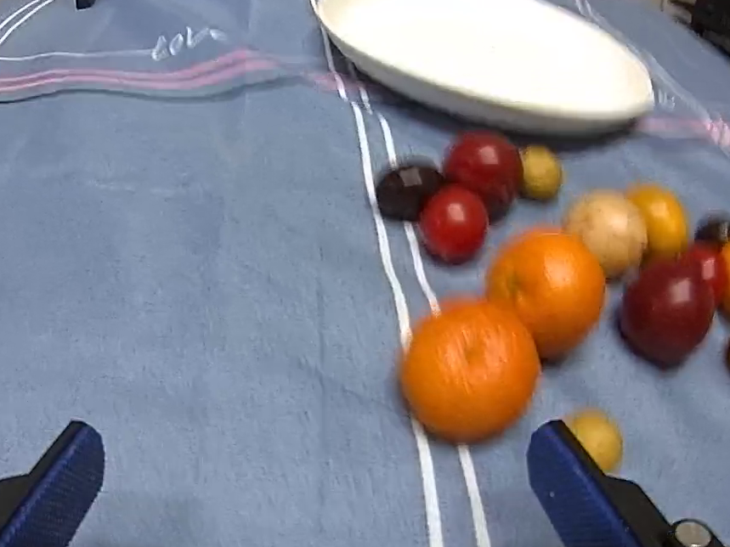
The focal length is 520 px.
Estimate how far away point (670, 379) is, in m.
0.175
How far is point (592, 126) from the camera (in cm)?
27.1
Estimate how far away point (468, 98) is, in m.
0.263
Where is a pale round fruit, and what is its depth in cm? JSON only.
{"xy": [608, 224], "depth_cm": 19.7}
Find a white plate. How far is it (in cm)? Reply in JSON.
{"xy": [495, 55], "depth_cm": 36.7}
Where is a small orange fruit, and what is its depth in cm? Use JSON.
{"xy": [472, 363], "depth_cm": 14.7}
